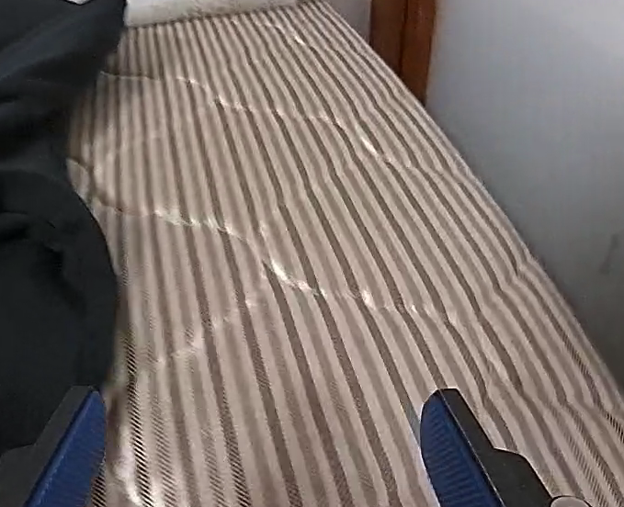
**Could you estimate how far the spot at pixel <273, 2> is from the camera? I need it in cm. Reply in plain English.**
Looks like 45.6 cm.

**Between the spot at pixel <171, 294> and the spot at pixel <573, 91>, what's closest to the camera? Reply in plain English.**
The spot at pixel <171, 294> is the nearer one.

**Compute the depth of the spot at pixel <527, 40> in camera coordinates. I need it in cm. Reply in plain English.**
That's 40.5 cm.

